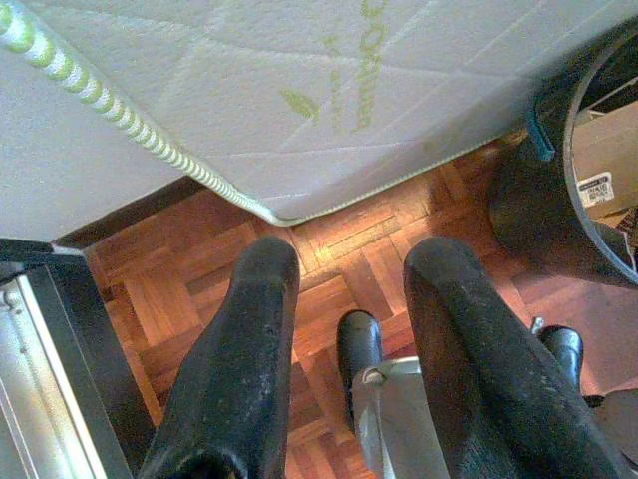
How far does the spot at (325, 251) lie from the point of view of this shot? The spot at (325, 251) has a depth from the camera of 64.6 centimeters.
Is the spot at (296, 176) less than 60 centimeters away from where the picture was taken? Yep.
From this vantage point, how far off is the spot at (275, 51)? Looking through the camera, the spot at (275, 51) is about 17.3 centimeters away.
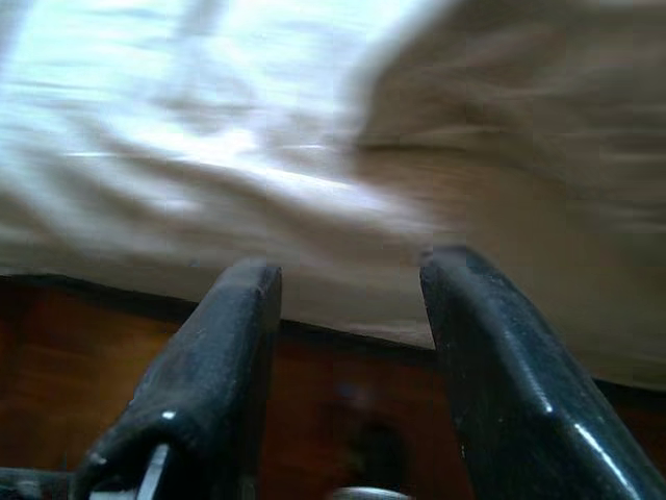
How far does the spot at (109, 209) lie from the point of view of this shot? The spot at (109, 209) has a depth from the camera of 25.0 centimeters.
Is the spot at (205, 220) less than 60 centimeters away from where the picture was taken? Yep.
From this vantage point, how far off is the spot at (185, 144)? Looking through the camera, the spot at (185, 144) is about 22.4 centimeters away.
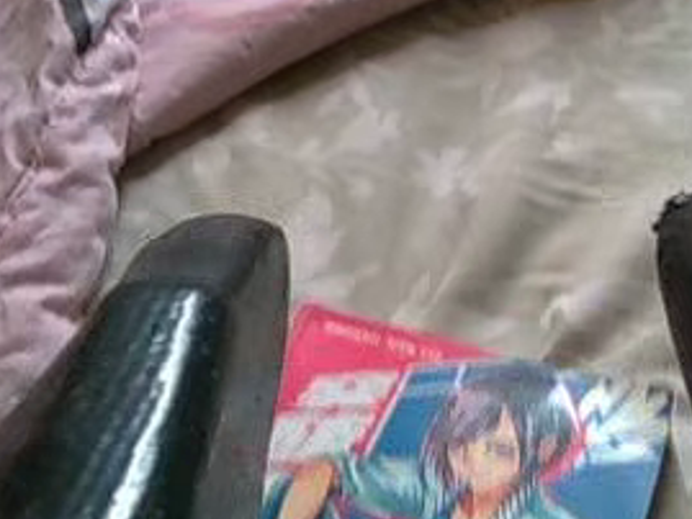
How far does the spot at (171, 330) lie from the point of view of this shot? The spot at (171, 330) has a depth from the camera of 7.0 centimeters.
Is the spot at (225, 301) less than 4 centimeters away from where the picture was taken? Nope.
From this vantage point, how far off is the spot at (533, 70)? Looking through the camera, the spot at (533, 70) is about 40.3 centimeters away.
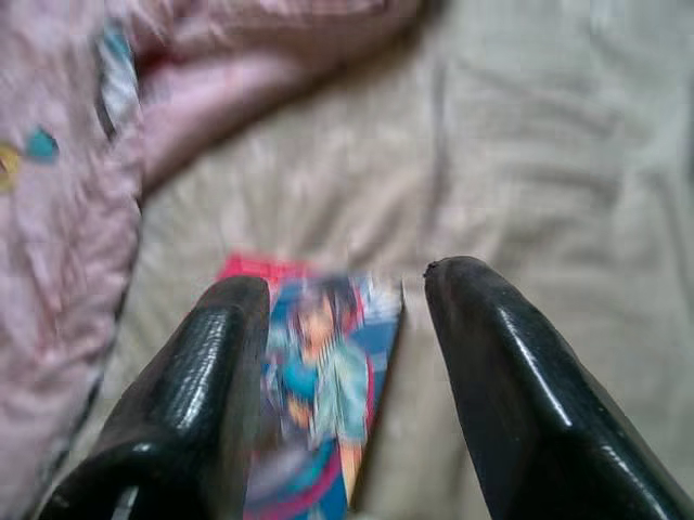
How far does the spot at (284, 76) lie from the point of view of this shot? The spot at (284, 76) has a depth from the camera of 36.7 centimeters.
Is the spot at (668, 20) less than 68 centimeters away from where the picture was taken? Yep.
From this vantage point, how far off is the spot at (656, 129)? Looking through the camera, the spot at (656, 129) is about 31.2 centimeters away.
